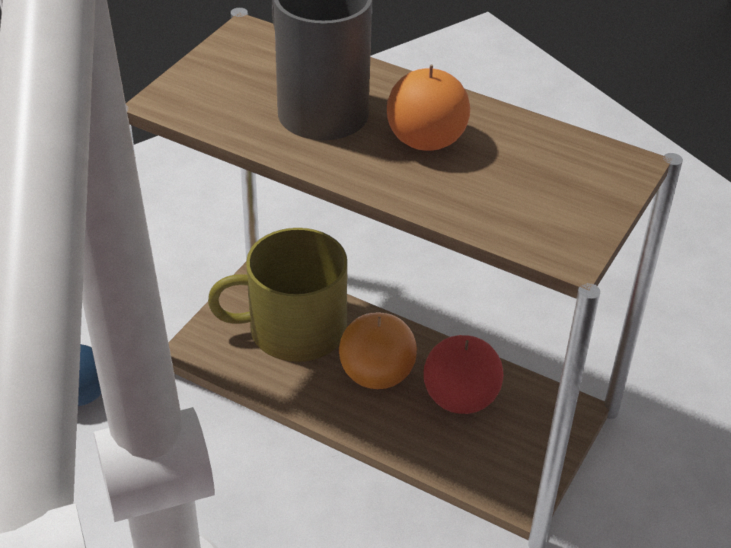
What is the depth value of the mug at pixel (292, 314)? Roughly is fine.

I'd say 107 cm.

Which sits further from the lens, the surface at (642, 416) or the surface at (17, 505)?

My answer is the surface at (642, 416).

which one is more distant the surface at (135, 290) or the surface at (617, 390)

It would be the surface at (617, 390).

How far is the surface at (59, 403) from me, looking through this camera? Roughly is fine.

It's about 53 cm away.

